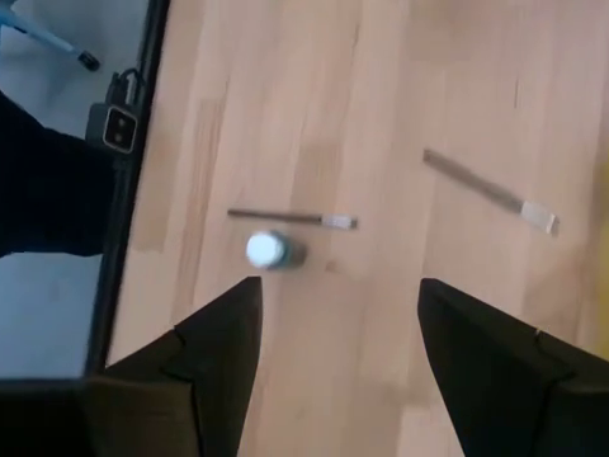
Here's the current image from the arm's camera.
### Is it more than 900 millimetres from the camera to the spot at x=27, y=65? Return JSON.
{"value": true}

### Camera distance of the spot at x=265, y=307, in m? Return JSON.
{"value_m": 0.436}

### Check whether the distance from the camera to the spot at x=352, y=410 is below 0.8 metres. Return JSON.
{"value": true}

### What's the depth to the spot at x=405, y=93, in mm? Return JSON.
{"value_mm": 420}

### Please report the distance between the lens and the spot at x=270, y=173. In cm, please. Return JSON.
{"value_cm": 44.6}

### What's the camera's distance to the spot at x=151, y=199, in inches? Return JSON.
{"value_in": 18.8}

